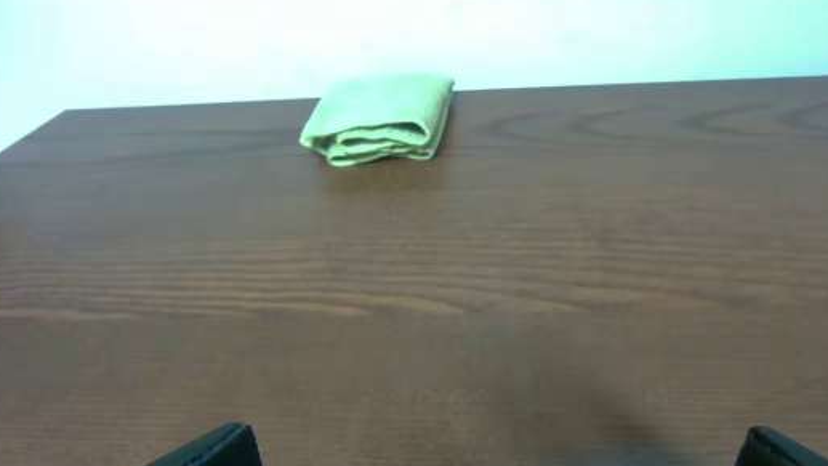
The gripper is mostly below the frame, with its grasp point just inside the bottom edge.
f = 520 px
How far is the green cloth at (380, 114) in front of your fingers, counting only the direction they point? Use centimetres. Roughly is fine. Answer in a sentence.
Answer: Along where the gripper points, the separation between its tips and the green cloth at (380, 114) is 40cm.
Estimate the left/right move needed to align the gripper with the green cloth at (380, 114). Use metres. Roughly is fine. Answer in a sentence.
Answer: The side offset from the fingertips to the green cloth at (380, 114) works out to 0.10m to the left.
